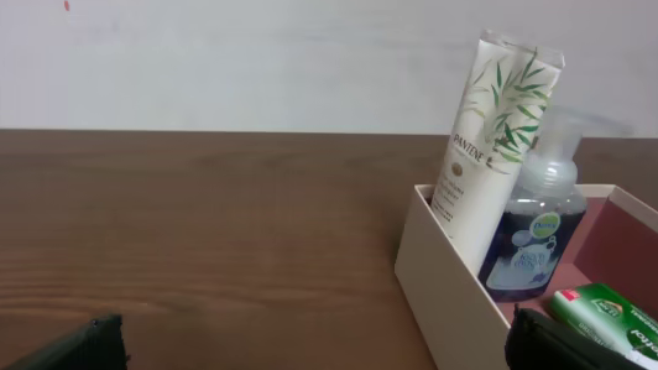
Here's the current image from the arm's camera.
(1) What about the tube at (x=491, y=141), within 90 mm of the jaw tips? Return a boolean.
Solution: false
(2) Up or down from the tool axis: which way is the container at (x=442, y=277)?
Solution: down
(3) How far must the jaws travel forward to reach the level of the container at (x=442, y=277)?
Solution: 145 mm
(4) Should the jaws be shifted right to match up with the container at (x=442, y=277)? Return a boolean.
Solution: true
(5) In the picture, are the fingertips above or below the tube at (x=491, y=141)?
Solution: below
